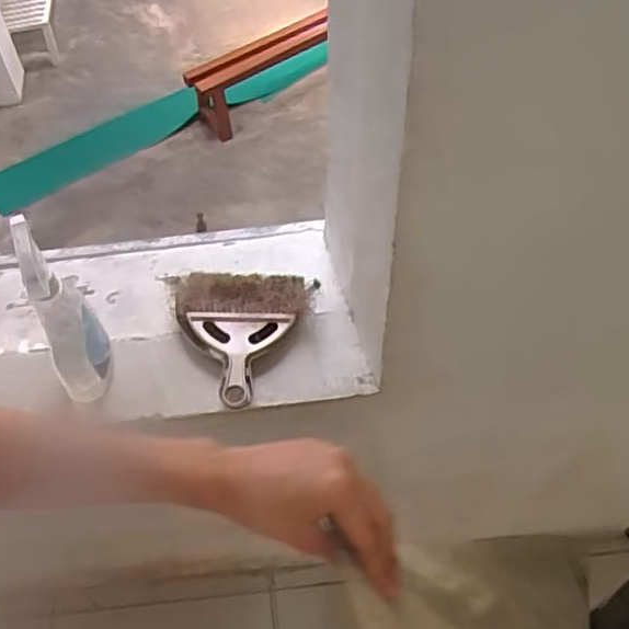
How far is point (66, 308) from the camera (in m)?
0.68
